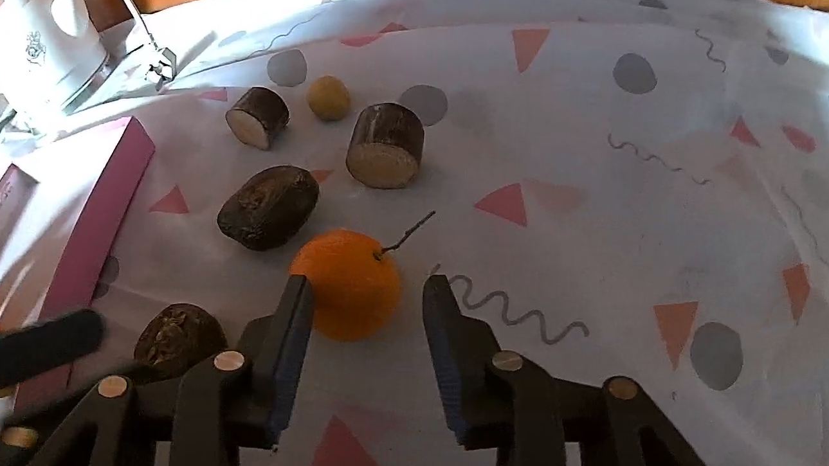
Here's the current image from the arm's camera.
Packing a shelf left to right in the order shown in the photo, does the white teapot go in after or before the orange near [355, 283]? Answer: before
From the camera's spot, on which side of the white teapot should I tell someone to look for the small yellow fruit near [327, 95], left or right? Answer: right
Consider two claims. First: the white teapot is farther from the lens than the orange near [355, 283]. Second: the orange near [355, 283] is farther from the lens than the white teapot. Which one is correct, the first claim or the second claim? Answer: the first claim
